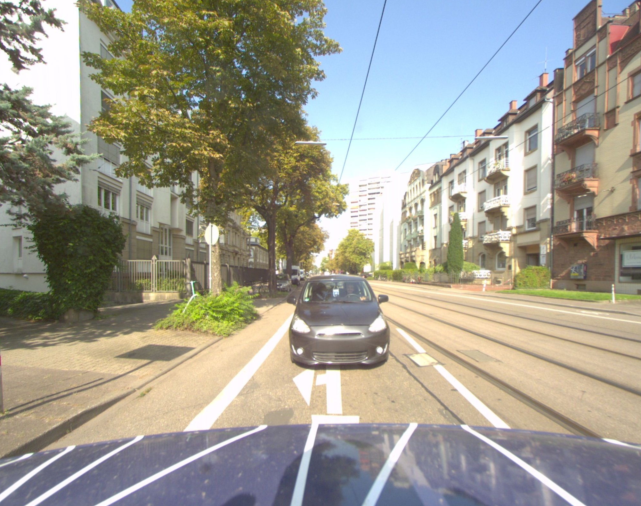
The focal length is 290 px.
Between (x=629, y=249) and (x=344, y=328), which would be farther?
(x=629, y=249)

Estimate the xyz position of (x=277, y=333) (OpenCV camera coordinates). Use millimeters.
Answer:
(-1262, 2318, 8161)

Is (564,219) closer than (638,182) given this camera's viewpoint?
No

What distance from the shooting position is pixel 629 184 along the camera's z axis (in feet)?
61.2

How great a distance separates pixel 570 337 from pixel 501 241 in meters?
24.4

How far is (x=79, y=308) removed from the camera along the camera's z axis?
25.1ft

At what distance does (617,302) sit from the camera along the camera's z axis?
14.2m

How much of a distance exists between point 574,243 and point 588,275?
2.69m

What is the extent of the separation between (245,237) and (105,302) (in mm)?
46861

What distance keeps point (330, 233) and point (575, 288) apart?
30.7 m

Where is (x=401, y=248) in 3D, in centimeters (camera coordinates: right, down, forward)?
(1744, -80, 6376)

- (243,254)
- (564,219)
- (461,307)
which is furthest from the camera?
(243,254)

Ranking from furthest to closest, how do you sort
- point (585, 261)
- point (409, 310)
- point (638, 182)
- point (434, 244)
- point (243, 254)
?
1. point (243, 254)
2. point (434, 244)
3. point (585, 261)
4. point (638, 182)
5. point (409, 310)

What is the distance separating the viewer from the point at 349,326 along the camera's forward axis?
14.7 feet

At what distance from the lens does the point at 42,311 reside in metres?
8.01

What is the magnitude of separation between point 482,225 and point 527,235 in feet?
26.9

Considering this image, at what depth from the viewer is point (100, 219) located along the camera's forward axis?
26.8 feet

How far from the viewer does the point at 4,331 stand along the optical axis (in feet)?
23.6

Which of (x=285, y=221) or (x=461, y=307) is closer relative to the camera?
(x=461, y=307)

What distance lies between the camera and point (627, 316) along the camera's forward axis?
38.2ft

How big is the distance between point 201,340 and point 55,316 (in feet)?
13.4

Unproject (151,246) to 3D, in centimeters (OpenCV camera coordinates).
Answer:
(-1322, -41, 2260)

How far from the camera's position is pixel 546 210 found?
24.7m
